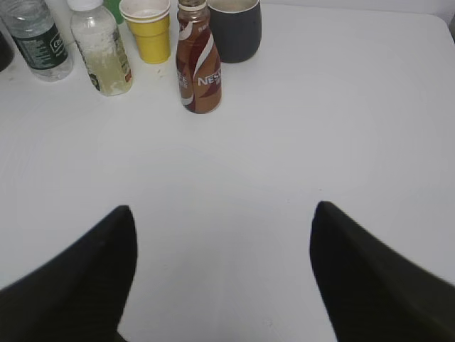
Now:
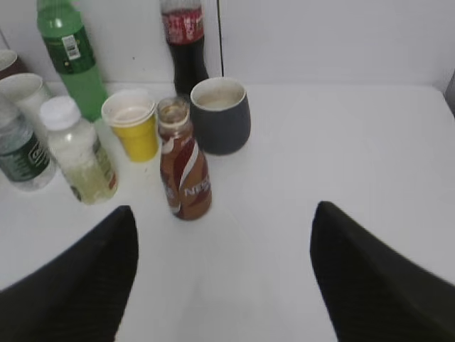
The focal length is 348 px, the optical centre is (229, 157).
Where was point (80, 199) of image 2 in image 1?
[99, 88]
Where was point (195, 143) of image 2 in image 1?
[211, 34]
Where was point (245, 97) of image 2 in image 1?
[258, 4]
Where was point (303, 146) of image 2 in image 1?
[309, 60]
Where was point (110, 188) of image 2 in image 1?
[126, 81]
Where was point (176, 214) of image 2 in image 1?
[188, 106]
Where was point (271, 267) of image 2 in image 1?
[271, 155]
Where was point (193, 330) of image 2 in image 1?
[199, 197]
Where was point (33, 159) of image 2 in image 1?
[54, 48]
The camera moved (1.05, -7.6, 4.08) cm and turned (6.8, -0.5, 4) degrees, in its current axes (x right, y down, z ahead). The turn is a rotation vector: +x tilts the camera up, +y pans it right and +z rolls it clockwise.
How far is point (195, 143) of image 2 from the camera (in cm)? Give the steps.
In image 1: (211, 34)
Lens distortion: small
Without the rotation = (211, 34) rotated by (-6.8, 0.5, -4) degrees = (208, 80)
Shift in y = 80 − 143 = -63 px
Pixels from centre = 80 − 157 = -77 px
Depth = (focal length × move down − pixels from centre × move ahead) ÷ shift = (348 × (-7.6) − (-77) × 4.08) ÷ (-63) = (-2644.8 − (-314.16)) ÷ (-63) = -2330.64 ÷ (-63) = 37.0 cm
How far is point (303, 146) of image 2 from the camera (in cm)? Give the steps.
In image 1: (309, 60)
Lens distortion: small
Without the rotation = (309, 60) rotated by (-6.8, 0.5, -4) degrees = (305, 98)
Shift in y = 98 − 146 = -48 px
Pixels from centre = 98 − 157 = -59 px
Depth = (focal length × move down − pixels from centre × move ahead) ÷ shift = (348 × (-7.6) − (-59) × 4.08) ÷ (-48) = (-2644.8 − (-240.72)) ÷ (-48) = -2404.08 ÷ (-48) = 50.1 cm
